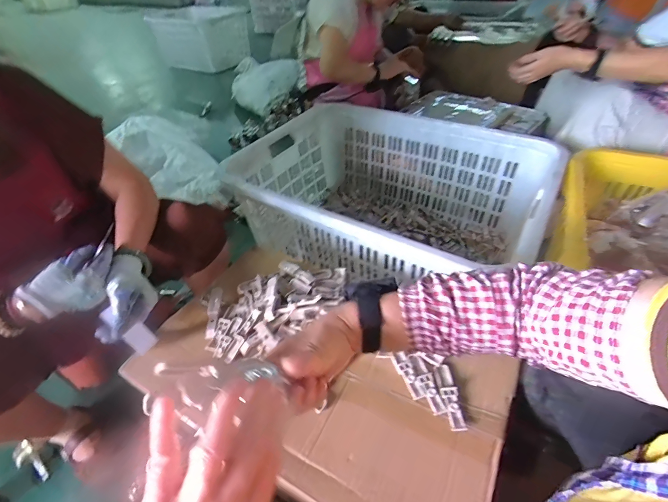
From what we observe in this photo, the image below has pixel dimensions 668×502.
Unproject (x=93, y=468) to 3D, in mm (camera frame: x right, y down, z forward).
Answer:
(-538, 487, 748)

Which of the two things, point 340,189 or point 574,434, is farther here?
point 340,189

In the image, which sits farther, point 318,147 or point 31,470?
point 318,147

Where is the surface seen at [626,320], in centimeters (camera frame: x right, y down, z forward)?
(21.0, 5.0, 24.1)

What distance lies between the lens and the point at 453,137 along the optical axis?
1004mm

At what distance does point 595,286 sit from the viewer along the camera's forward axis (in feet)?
0.922

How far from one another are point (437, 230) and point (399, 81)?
21.21 inches

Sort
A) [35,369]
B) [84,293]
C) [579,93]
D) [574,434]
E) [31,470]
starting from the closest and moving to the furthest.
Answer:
1. [574,434]
2. [84,293]
3. [35,369]
4. [31,470]
5. [579,93]

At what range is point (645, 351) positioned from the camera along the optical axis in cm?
22.7

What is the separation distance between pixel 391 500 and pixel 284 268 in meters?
0.437

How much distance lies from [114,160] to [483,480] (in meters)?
0.834

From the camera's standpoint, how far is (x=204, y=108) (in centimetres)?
220.5

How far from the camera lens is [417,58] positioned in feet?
4.436

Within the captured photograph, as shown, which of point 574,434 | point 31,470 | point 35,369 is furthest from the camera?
point 31,470

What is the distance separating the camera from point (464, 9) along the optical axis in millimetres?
2117

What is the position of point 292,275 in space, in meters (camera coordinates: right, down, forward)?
(-0.086, 0.051, 0.683)

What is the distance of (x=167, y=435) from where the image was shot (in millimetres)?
228

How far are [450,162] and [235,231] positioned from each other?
88.9cm

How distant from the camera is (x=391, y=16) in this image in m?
1.629

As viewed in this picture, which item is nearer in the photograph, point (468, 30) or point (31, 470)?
point (31, 470)

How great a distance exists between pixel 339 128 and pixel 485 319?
1026 mm

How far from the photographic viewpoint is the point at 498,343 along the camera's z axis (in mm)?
339

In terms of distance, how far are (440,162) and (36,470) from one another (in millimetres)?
1336
